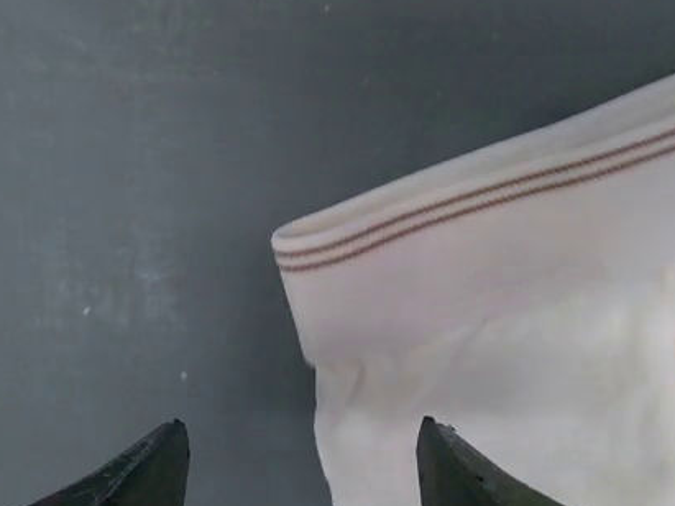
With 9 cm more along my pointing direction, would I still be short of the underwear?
No
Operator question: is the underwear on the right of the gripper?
Yes
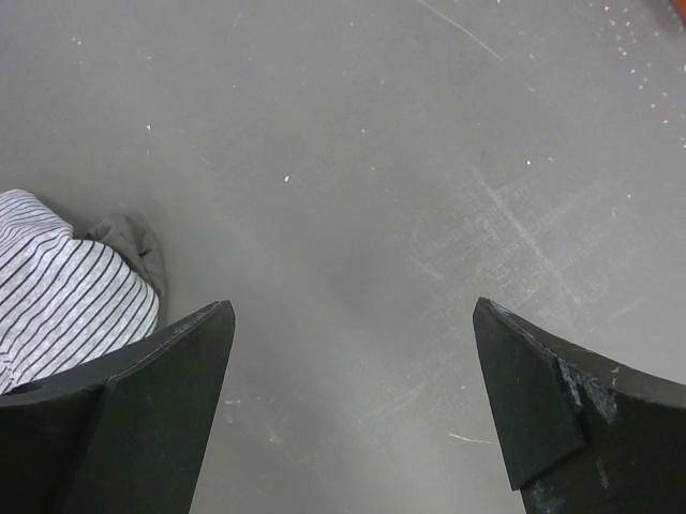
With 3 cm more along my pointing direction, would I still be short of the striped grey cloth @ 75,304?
Yes
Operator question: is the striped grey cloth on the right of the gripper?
No
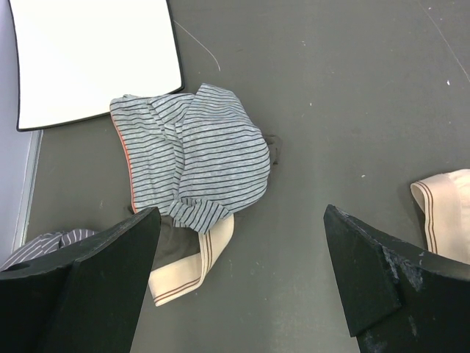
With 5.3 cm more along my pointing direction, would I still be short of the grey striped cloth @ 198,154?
Yes
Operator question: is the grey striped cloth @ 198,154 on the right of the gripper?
No
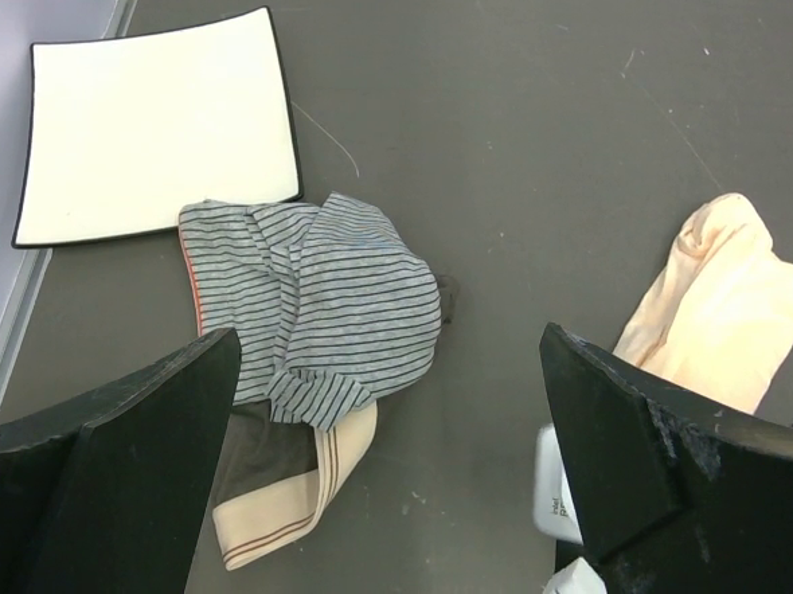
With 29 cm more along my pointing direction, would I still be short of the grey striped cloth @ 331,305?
No
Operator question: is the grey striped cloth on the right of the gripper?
No
